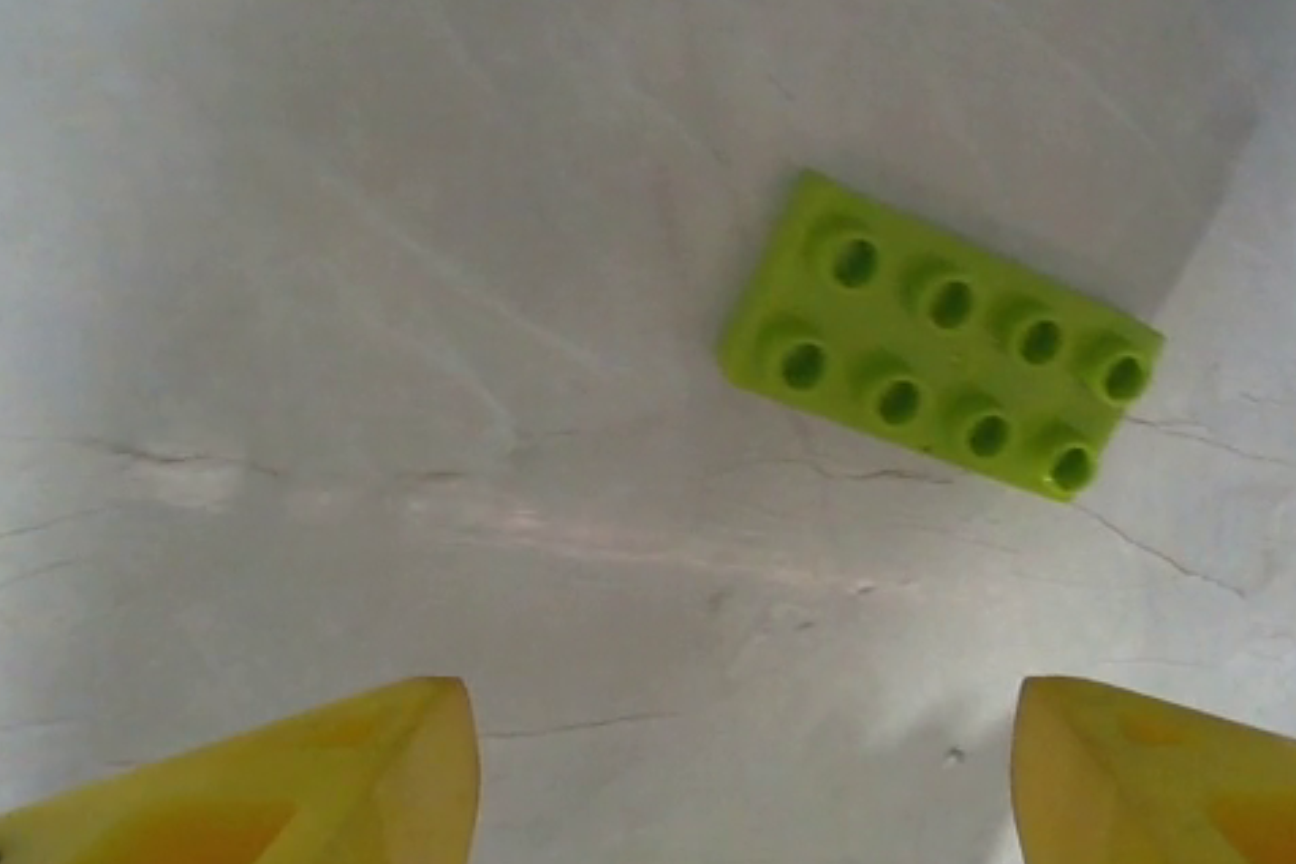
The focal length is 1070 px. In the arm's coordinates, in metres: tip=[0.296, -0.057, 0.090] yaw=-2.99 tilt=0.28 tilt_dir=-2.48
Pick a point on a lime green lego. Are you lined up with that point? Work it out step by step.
Lime green lego: pixel (941, 338)
Going straight down, the gripper lands at: (620, 420)
Error right in the image ~ 0.047 m
Error up in the image ~ 0.013 m
Image right, in the arm's axes = (cos(yaw), sin(yaw)) = (cos(-2.99), sin(-2.99)) = (-0.989, -0.151)
Image up, in the arm's axes = (-sin(yaw), cos(yaw)) = (0.151, -0.989)
Move = error right * image right + error up * image up = 0.047 * (-0.989, -0.151) + 0.013 * (0.151, -0.989) = (-0.045, -0.020) m
Goal = tip + move = (0.296, -0.057) + (-0.045, -0.020) = (0.251, -0.077) m
Length of the move = sqrt((-0.045)**2 + (-0.020)**2) = 0.049 m
Lined up (within 0.02 m)? 0.049 >= 0.02, so no
